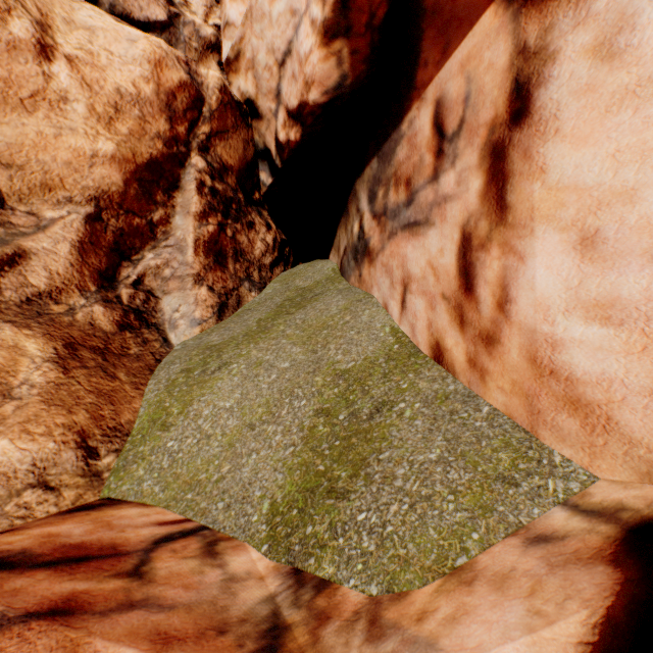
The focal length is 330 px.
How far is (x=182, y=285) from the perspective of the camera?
23.8 ft

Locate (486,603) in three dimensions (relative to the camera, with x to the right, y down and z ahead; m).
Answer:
(0.98, 1.71, 2.01)

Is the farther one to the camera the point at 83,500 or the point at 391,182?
the point at 391,182

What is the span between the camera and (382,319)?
580 cm

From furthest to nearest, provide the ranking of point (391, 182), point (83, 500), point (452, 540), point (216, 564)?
1. point (391, 182)
2. point (83, 500)
3. point (216, 564)
4. point (452, 540)

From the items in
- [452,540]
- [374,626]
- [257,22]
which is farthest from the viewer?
[257,22]

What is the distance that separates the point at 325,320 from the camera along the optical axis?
624 cm

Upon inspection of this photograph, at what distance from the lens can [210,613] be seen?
2.42m

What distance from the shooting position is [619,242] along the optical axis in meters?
2.42

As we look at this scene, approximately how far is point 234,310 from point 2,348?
4.52 meters

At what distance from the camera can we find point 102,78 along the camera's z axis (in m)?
5.20

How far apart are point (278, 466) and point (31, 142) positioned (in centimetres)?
614

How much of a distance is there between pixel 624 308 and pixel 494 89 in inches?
97.6

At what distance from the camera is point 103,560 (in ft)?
9.79

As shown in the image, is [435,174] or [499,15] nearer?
[499,15]

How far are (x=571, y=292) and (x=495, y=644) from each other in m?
2.49

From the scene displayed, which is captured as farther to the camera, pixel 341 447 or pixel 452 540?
pixel 341 447

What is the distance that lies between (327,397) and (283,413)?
0.67 m

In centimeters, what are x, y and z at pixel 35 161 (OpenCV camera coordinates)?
(-461, -261, 517)

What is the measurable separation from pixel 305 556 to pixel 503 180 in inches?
160

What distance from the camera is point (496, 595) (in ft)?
6.68

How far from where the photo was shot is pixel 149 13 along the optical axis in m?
6.46

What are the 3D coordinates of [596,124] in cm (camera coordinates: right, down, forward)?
(206, -154, 250)
